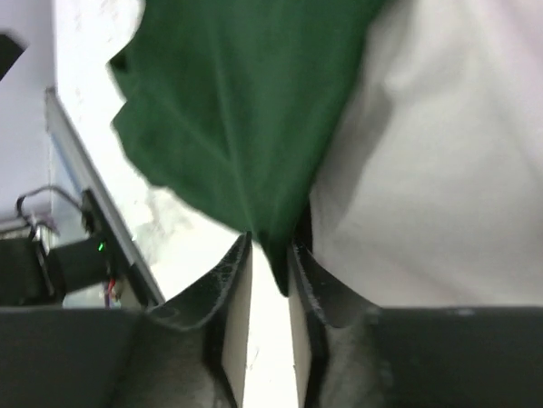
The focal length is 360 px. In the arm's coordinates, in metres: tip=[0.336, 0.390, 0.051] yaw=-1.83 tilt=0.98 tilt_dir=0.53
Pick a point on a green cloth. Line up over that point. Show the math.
Green cloth: at (248, 94)
Where the gripper would land: (271, 243)
Error right in the image ≈ -0.032 m
Error up in the image ≈ 0.062 m
Image right, in the arm's axes = (cos(yaw), sin(yaw)) = (cos(-1.83), sin(-1.83)) = (-0.256, -0.967)
Image up, in the arm's axes = (-sin(yaw), cos(yaw)) = (0.967, -0.256)
Move = error right * image right + error up * image up = -0.032 * (-0.256, -0.967) + 0.062 * (0.967, -0.256) = (0.068, 0.015) m
Target = tip + move = (0.336, 0.390) + (0.068, 0.015) = (0.404, 0.405) m
Length of the move = sqrt(0.068^2 + 0.015^2) = 0.070 m
Lined up to begin with (within 0.02 m)? 0.070 >= 0.02, so no
